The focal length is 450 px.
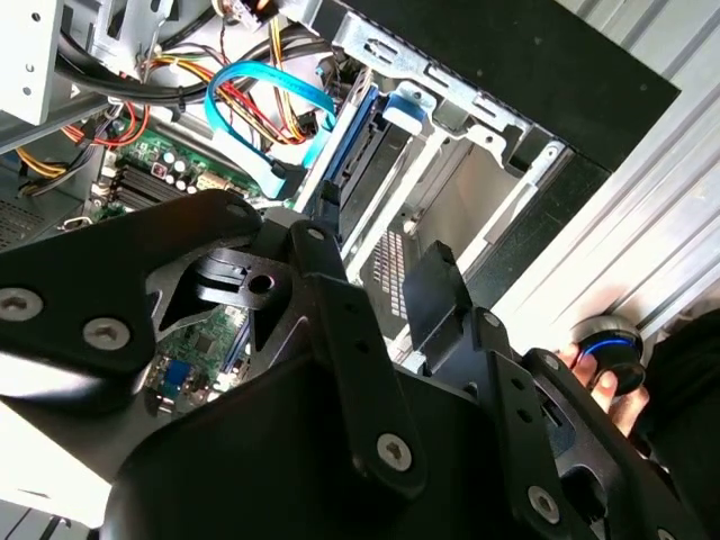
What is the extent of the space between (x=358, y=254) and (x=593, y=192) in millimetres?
108

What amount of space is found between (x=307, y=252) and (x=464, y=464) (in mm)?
56

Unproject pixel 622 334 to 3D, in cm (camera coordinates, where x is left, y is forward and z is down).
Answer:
(-24.8, 41.3, 6.2)

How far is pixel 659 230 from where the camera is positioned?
1.242 feet

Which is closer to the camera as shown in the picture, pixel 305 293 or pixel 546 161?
pixel 305 293

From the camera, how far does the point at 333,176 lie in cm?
20.6

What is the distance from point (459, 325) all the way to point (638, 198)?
1.069 feet

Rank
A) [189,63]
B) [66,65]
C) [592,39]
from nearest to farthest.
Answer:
1. [592,39]
2. [66,65]
3. [189,63]

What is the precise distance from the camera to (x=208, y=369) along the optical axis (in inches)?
18.38

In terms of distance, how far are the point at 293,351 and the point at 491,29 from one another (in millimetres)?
130

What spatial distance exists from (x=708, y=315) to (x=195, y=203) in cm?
77.8

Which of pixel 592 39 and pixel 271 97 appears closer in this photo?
pixel 592 39

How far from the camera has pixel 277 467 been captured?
60 millimetres

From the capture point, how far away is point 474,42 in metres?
0.154

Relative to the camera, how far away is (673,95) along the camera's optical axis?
0.160m

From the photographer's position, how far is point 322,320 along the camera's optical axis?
83mm

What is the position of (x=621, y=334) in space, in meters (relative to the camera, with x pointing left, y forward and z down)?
(-0.247, 0.413, 0.062)

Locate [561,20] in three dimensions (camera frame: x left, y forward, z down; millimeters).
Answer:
(-69, 149, -84)

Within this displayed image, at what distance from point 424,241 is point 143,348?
11.56 inches

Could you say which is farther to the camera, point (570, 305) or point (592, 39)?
point (570, 305)

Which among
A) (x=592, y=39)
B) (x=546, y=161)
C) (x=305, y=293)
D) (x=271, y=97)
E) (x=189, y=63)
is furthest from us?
(x=271, y=97)

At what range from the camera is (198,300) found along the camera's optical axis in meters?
0.099

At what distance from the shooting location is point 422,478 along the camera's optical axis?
6.2cm
